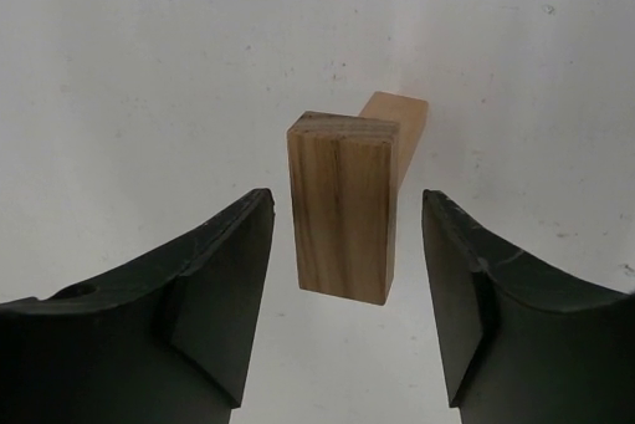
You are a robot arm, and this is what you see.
How far does the camera sit from the wood block at (349, 162)? Answer: 13.0 cm
Does the wood block at (349, 162) measure less than 6 cm from side to side? Reply YES or NO. Answer: YES
